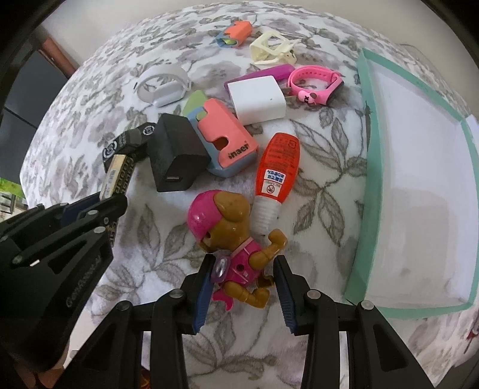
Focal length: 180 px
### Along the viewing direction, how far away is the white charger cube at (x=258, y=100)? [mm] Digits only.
128

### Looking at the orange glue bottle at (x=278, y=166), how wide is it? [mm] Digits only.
26

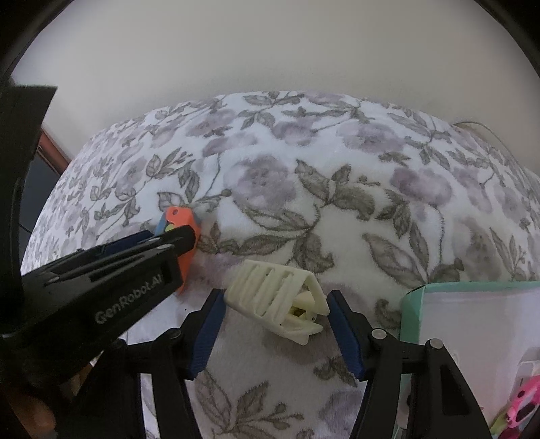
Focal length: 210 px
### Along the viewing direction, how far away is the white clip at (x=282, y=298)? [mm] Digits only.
95

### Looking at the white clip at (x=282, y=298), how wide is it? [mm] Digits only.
33

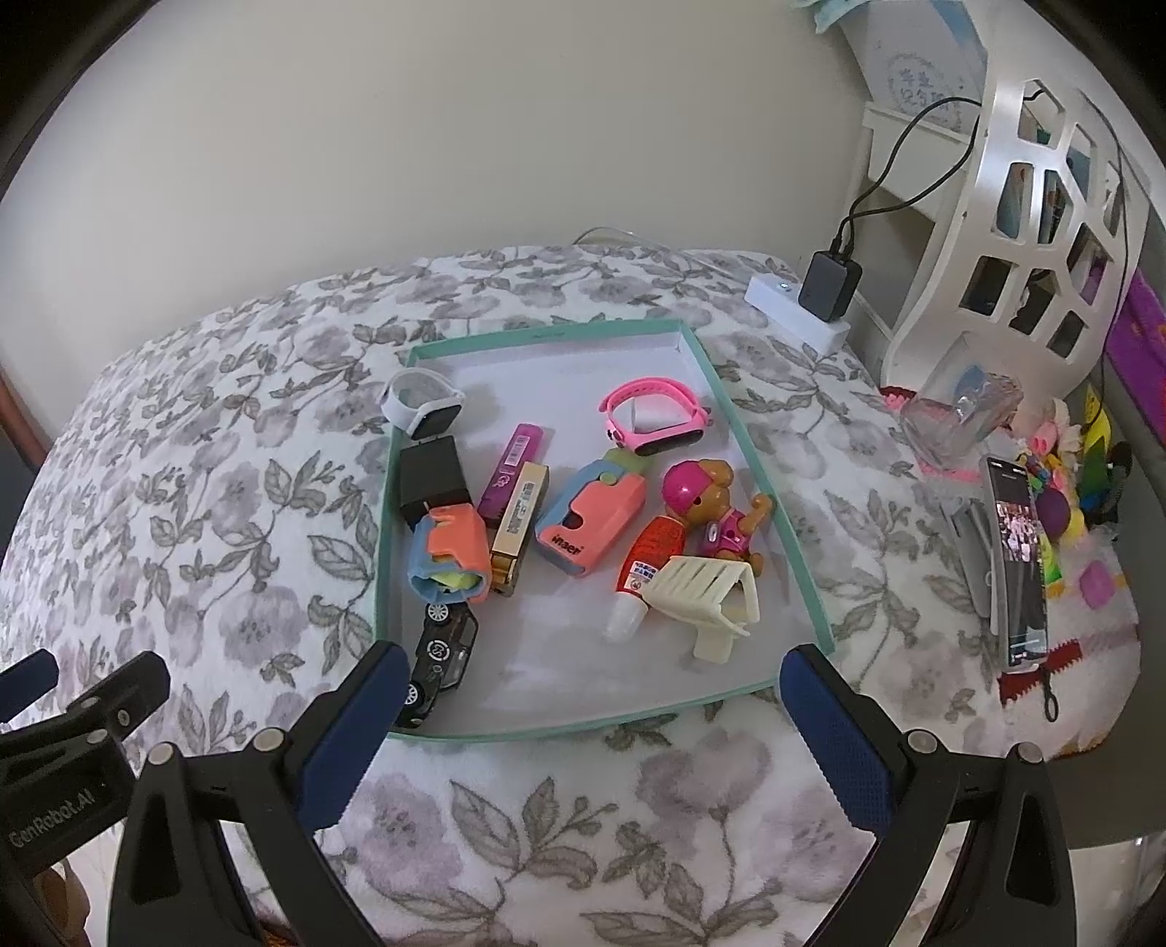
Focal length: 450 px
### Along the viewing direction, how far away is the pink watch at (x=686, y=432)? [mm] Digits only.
269

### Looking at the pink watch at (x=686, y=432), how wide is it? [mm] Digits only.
62

